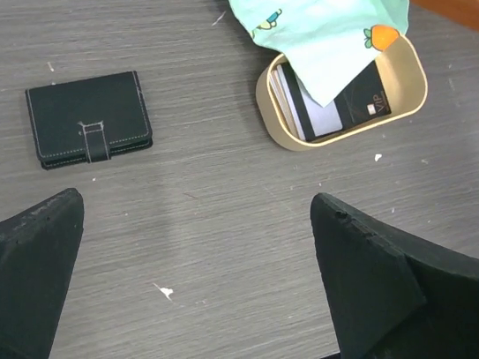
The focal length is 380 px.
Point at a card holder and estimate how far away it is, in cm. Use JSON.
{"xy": [88, 112], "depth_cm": 35.3}
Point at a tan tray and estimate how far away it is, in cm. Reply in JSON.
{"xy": [398, 63], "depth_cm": 44.3}
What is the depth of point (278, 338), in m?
0.379
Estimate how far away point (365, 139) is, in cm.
43.9
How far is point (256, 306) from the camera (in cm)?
37.9
